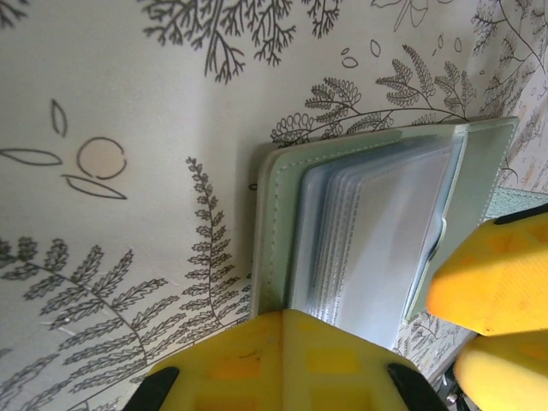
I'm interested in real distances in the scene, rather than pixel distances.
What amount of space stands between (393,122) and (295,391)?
0.276ft

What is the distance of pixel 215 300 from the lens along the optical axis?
84 mm

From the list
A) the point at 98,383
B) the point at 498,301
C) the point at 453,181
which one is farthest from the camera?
the point at 453,181

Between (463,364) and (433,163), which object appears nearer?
(463,364)

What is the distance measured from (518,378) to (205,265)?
0.243ft

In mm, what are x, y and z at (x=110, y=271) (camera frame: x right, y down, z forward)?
(-32, 12, 63)

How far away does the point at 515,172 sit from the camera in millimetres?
231

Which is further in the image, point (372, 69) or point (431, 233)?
point (431, 233)

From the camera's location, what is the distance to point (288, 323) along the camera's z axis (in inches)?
3.20

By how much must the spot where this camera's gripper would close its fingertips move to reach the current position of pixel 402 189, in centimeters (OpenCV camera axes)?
(3.6, -3.9, 0.7)

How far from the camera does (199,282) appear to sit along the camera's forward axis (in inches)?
3.09

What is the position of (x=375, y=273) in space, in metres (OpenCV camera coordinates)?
(0.032, 0.022, 0.109)

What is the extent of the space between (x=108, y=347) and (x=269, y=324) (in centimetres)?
3.5

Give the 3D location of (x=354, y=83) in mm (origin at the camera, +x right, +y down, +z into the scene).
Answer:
(20, -32, 87)

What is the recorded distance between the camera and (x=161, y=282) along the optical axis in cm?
7.1

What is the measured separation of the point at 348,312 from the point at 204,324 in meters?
0.047

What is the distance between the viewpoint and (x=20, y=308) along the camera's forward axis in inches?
2.16

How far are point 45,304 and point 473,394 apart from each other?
0.322 feet

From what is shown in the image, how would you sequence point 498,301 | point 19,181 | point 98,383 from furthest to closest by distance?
point 498,301 > point 98,383 > point 19,181

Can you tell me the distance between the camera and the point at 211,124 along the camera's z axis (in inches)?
2.56

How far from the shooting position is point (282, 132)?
0.254ft

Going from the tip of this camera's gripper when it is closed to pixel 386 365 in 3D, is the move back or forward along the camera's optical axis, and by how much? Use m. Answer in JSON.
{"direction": "back", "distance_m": 0.031}

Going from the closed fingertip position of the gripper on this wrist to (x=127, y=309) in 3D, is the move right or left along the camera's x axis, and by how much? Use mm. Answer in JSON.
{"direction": "left", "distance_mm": 33}

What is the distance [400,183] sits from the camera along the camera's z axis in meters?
0.098

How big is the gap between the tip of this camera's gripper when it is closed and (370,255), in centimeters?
3.4

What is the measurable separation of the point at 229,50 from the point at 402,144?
2.68 inches

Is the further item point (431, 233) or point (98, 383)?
point (431, 233)
